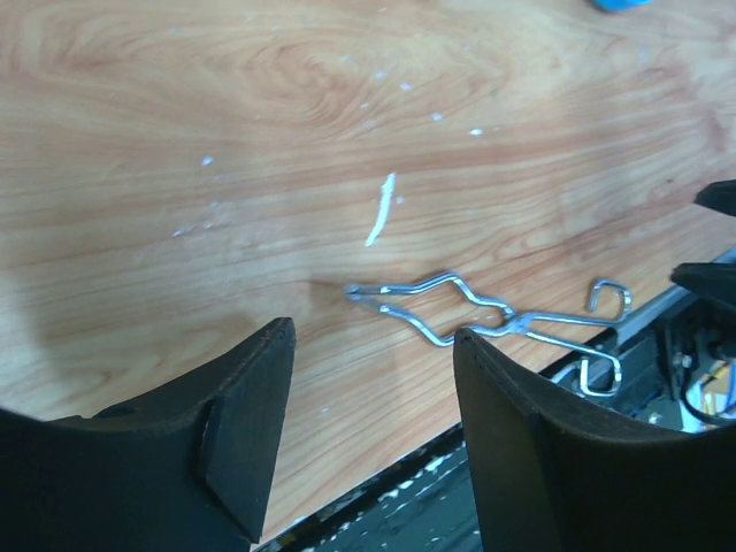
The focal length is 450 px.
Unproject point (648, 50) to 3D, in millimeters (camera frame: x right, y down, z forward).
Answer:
(200, -168, 325)

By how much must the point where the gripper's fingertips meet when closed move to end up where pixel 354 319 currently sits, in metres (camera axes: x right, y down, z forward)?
(-0.008, -0.002, 0.037)

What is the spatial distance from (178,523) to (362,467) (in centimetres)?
13.0

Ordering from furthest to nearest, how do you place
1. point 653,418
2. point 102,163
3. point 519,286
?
point 653,418
point 519,286
point 102,163

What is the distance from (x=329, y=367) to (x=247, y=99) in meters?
0.104

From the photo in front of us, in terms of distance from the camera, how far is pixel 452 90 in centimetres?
21.4

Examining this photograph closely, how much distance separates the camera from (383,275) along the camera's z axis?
19.4 centimetres

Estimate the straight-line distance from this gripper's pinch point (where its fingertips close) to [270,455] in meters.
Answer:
0.049

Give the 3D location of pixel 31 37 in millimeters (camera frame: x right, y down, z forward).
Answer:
(-95, -67, 123)

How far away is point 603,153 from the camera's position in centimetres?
29.2

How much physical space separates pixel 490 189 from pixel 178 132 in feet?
0.493

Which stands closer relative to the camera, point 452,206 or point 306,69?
point 306,69

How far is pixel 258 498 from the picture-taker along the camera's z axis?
0.111 meters

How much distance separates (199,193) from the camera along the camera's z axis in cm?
14.9

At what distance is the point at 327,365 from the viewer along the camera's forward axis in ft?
0.587

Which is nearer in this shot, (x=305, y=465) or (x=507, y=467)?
(x=507, y=467)

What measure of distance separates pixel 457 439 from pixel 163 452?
187mm

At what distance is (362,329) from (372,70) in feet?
0.355

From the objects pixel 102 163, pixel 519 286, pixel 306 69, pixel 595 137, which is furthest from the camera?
pixel 595 137

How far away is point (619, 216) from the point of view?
0.306 meters

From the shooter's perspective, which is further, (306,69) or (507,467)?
(306,69)

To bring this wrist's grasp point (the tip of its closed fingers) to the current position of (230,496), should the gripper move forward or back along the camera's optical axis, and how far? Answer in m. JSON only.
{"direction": "back", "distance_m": 0.059}

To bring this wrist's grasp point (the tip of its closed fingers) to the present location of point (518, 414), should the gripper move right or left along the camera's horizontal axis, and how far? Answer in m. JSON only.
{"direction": "right", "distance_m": 0.027}

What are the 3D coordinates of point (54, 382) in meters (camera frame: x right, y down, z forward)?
(-0.092, 0.029, 0.128)

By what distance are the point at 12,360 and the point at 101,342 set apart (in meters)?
0.022

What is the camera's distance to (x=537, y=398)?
0.288ft

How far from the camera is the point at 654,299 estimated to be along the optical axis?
34.1 centimetres
